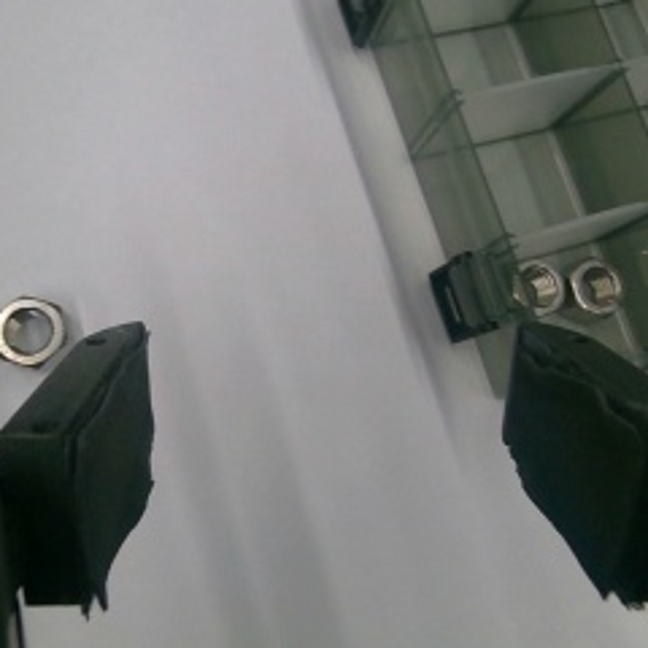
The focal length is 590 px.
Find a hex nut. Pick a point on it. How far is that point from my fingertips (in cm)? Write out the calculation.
Where the fingertips would meet: at (323, 358), depth ≈ 11.2 cm
Hex nut: at (28, 314), depth ≈ 18.9 cm
Ahead = object depth - fingertip depth = 18.9 - 11.2 = 7.7 cm
Right of the fingertips ≈ -8.9 cm
Down from the fingertips ≈ -0.9 cm
Total distance = √(ahead² + right² + down²) = √(7.7² + (-8.9)² + (-0.9)²) = 11.8 cm
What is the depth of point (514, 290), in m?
0.174
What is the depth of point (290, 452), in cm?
19.5
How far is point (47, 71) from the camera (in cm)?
20.5
